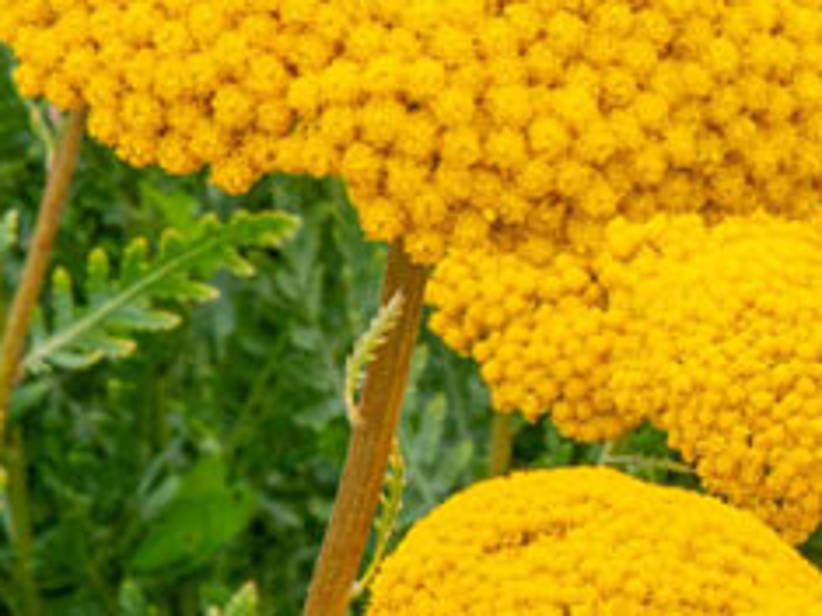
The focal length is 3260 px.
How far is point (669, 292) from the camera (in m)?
0.38
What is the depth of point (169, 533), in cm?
54.1
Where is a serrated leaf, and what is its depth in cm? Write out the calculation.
Pixel: (145, 288)
Edges: (26, 355), (288, 215)
Apparent size = sqrt((288 - 26)**2 + (355 - 215)**2) = 297 px
Physical size ~ 3.8 cm
Distance = focal length * physical size / apparent size = 3260 * 3.8 / 297 = 41.7 cm
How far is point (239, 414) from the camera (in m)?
0.59
